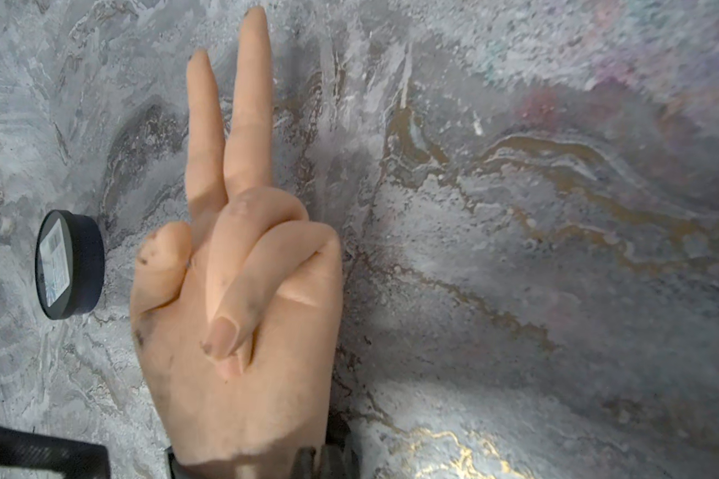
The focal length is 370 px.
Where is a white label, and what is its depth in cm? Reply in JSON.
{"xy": [53, 246], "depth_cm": 29.5}
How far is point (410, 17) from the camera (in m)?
0.144
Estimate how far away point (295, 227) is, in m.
0.124
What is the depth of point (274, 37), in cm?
18.5
